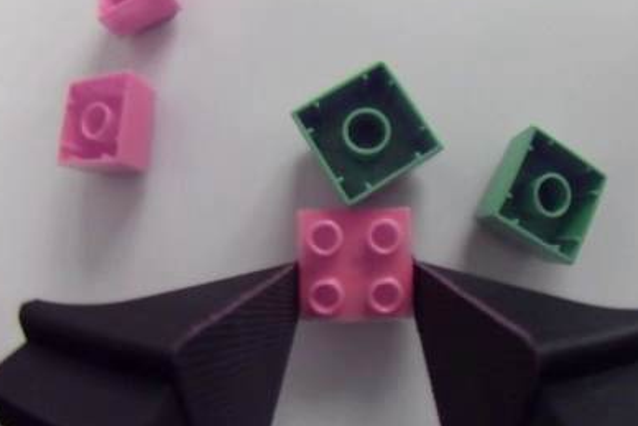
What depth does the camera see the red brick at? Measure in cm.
9.9 cm
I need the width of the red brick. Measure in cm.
3.1 cm
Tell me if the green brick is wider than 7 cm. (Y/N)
N
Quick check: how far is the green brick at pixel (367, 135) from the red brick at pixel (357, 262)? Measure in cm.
3.8 cm
